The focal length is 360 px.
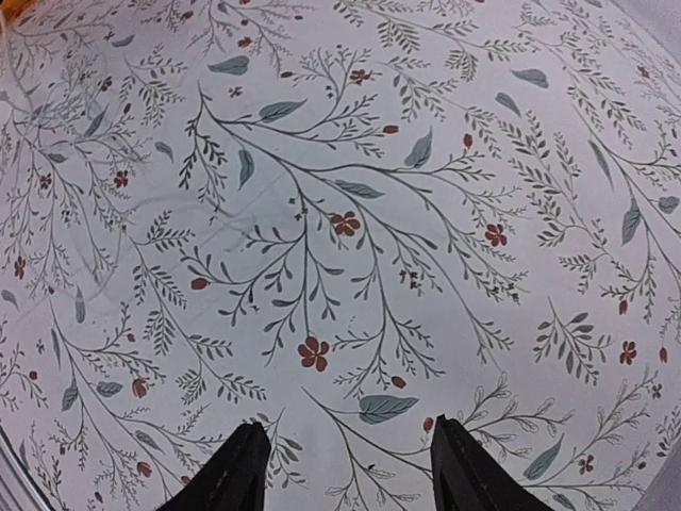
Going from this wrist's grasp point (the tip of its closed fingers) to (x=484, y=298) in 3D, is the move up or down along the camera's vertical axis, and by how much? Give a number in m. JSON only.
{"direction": "up", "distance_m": 0.026}

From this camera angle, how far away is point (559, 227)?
20.3cm

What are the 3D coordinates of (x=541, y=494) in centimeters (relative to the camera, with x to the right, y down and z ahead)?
(12.6, 15.2, 17.0)

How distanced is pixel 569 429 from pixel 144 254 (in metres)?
0.293

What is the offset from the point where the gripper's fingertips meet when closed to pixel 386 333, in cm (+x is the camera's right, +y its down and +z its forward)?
(2.3, -0.8, 10.2)

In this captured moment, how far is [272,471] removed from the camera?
0.598 ft

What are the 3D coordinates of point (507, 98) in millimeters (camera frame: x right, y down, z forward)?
(116, -109, 222)

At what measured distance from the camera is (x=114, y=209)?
0.218 metres

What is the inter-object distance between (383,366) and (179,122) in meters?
0.210

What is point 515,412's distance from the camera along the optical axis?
183mm

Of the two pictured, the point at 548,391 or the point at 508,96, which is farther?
the point at 508,96

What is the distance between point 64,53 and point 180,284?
0.973ft

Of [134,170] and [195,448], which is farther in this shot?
[134,170]

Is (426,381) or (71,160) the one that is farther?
(71,160)

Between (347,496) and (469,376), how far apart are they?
0.100 meters

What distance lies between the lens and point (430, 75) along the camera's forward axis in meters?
0.227

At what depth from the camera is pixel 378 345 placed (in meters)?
0.195

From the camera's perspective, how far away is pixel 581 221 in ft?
0.665

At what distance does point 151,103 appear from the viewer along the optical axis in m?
0.234

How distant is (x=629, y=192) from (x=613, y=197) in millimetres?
19

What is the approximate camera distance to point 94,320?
0.203m

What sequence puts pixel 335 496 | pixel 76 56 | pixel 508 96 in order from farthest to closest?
1. pixel 76 56
2. pixel 508 96
3. pixel 335 496

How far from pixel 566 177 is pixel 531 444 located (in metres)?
0.173

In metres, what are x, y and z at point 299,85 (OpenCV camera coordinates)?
(-0.029, -0.114, 0.229)

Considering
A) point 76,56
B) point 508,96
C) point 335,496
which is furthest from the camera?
point 76,56

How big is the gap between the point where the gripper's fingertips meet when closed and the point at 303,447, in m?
0.110

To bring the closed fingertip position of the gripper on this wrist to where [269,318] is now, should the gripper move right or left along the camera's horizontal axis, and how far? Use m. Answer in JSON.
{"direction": "left", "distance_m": 0.042}
